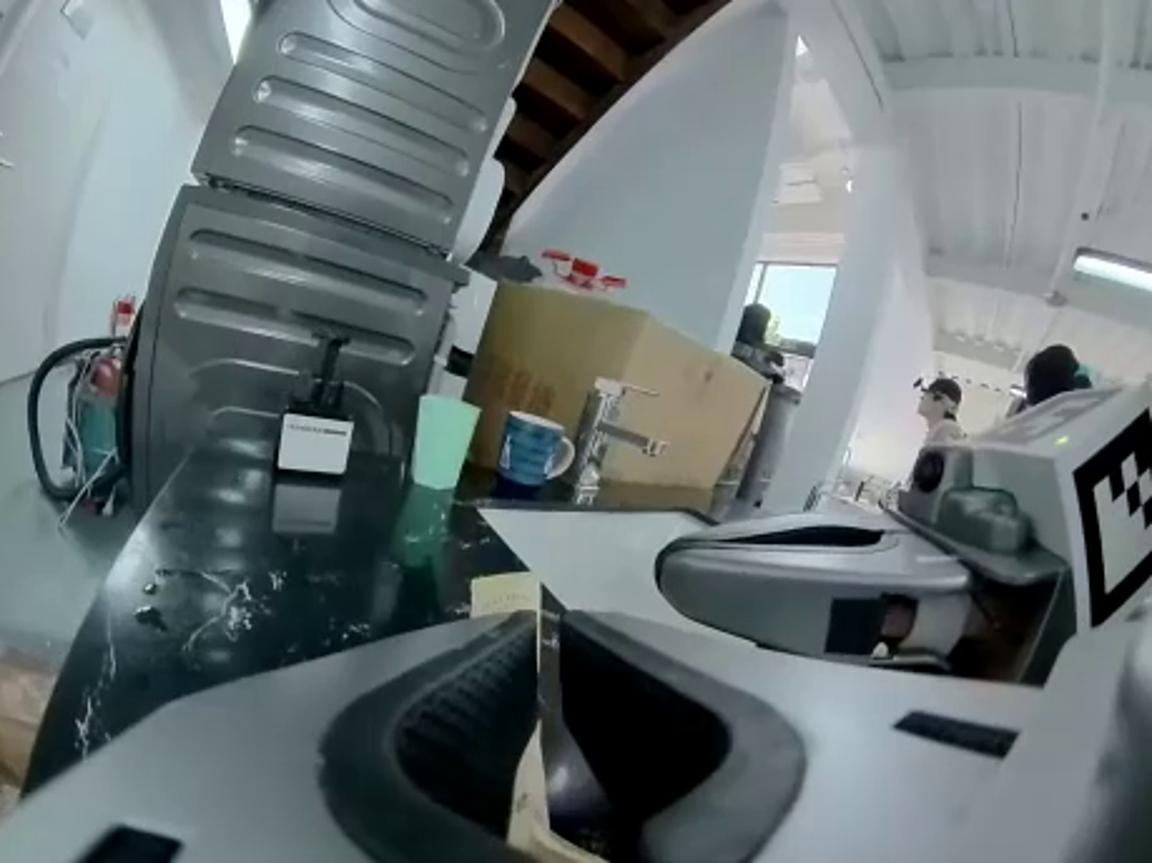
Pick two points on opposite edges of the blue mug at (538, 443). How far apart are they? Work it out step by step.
Actual size ~ 8.4 cm
Edge pixels: (532, 484), (543, 417)
Apparent size = sqrt((543 - 532)**2 + (484 - 417)**2) = 68 px
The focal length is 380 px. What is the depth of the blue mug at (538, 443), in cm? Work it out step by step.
Distance = focal length * actual size / apparent size = 380 * 8.4 / 68 = 46.9 cm
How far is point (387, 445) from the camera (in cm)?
69.6
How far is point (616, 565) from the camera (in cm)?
36.8
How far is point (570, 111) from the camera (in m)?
1.474
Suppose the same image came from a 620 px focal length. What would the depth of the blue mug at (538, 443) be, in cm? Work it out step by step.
Distance = focal length * actual size / apparent size = 620 * 8.4 / 68 = 76.6 cm
